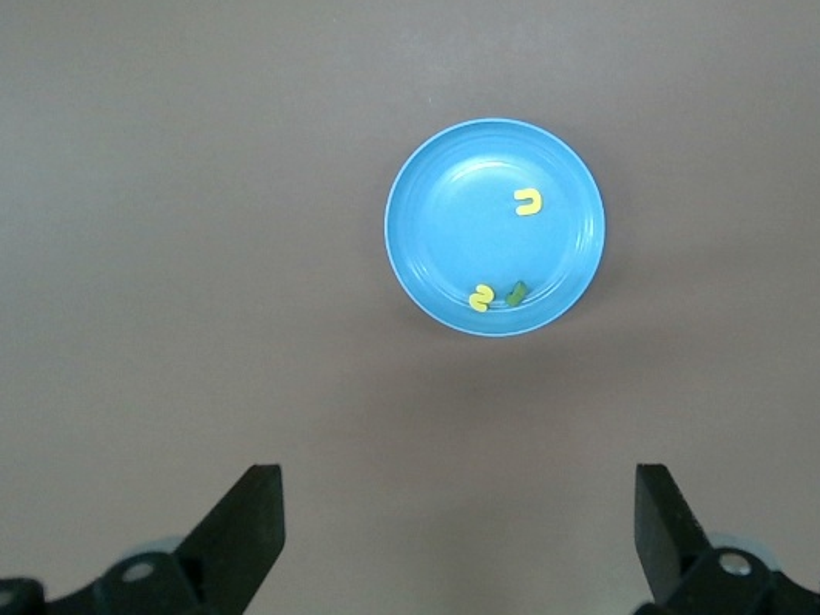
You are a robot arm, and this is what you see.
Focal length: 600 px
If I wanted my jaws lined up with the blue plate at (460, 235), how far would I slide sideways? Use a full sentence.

The left-right offset of the blue plate at (460, 235) with respect to the end effector is 2.6 centimetres left.

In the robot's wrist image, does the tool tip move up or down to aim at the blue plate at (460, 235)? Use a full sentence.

In the wrist camera frame, the gripper points at the blue plate at (460, 235) by going up.

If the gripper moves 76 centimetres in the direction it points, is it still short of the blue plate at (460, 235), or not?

no

